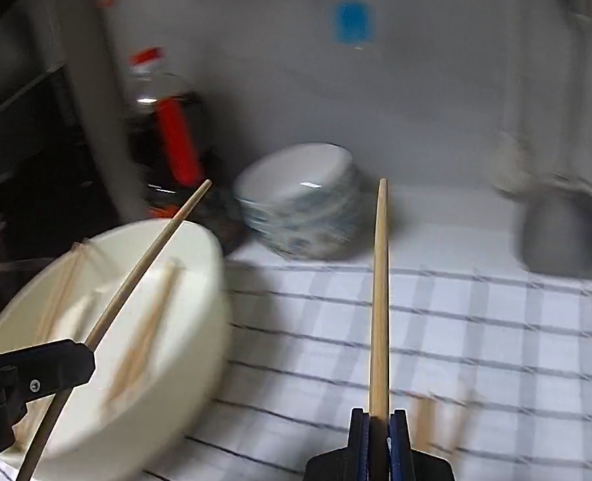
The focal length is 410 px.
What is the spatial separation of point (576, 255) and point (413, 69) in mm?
239

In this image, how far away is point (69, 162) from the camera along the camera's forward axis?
0.50 m

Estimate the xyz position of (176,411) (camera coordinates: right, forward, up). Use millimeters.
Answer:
(-89, 259, -114)

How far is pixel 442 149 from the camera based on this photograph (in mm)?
409

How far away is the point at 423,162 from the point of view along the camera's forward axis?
1.396 feet

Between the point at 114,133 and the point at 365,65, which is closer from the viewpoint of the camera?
the point at 365,65

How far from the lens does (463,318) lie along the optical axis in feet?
0.99

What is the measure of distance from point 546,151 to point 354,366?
0.954 ft

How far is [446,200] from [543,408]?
262 millimetres

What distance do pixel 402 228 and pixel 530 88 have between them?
0.21m

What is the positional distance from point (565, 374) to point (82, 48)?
0.63 meters

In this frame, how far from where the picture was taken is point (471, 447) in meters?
0.22

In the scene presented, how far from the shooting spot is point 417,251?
415 mm

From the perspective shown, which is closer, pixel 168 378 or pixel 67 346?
pixel 67 346

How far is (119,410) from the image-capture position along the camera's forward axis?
0.710 ft

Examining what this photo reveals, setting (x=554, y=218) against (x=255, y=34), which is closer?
(x=554, y=218)

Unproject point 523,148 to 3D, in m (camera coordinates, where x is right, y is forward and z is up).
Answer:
(0.222, 0.359, 0.104)

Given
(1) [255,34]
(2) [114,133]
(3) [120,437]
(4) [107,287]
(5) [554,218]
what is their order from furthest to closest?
1. (2) [114,133]
2. (4) [107,287]
3. (1) [255,34]
4. (5) [554,218]
5. (3) [120,437]

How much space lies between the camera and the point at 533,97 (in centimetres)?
33.3

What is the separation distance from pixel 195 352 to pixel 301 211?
6.39 inches

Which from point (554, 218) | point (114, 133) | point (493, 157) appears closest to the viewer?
point (554, 218)

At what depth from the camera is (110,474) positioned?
0.23 metres

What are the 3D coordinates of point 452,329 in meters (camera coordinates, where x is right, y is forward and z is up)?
(0.124, 0.301, -0.069)
